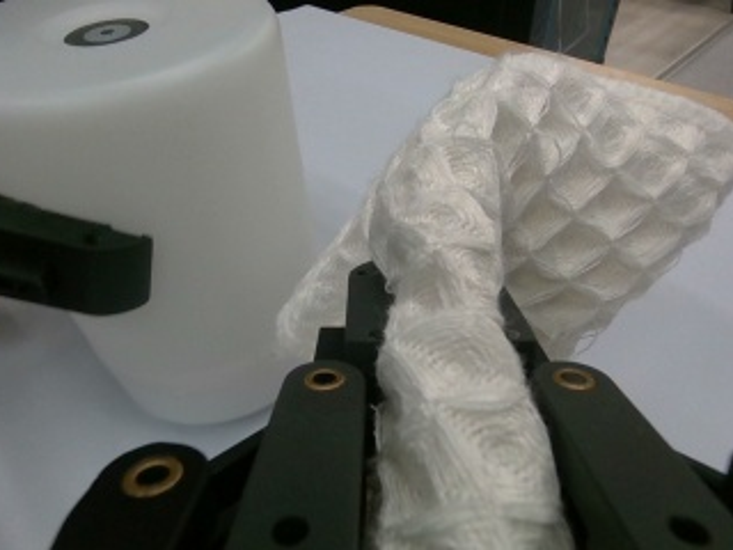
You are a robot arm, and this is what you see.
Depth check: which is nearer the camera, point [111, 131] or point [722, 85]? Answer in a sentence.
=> Between point [111, 131] and point [722, 85], the one that comes first in depth is point [111, 131].
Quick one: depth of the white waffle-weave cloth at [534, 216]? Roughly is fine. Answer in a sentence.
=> Relative to the camera, the white waffle-weave cloth at [534, 216] sits at a depth of 5 inches.
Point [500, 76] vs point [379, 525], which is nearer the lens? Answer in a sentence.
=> Of point [500, 76] and point [379, 525], the lower depth value goes to point [379, 525].
